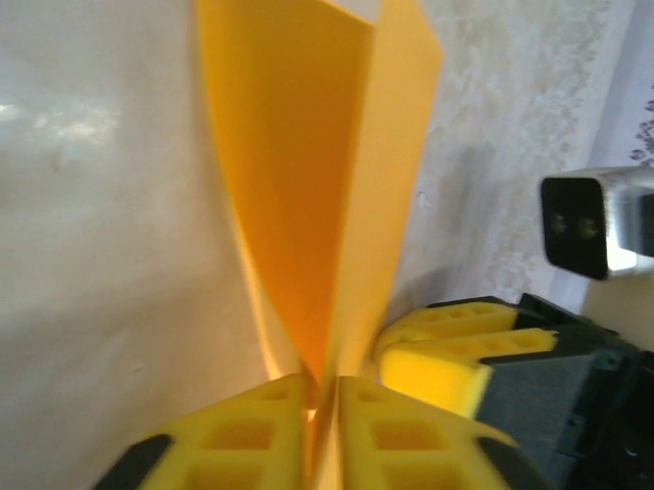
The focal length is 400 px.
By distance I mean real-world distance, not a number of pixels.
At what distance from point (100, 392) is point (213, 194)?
4.7 centimetres

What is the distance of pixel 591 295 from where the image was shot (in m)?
0.180

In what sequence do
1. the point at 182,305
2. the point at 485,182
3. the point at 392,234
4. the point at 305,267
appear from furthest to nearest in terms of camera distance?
the point at 485,182, the point at 392,234, the point at 305,267, the point at 182,305

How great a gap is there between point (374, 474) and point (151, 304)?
0.182 ft

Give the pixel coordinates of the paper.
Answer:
[307,204]

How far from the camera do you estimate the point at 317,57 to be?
0.098m

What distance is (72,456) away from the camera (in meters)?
0.080

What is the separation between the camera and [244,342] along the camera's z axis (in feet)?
0.358

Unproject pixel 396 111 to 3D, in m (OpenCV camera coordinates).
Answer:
(0.025, -0.045, 0.131)

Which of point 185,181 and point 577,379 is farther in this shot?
point 577,379

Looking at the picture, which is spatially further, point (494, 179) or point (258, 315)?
point (494, 179)

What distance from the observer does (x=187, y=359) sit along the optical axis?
0.314 feet

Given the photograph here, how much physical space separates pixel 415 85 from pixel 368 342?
98mm

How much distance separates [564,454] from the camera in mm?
142

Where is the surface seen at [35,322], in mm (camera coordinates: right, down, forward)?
(-49, 13, 68)

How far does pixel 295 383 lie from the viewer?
8.4 cm

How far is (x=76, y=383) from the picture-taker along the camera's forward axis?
3.01 inches
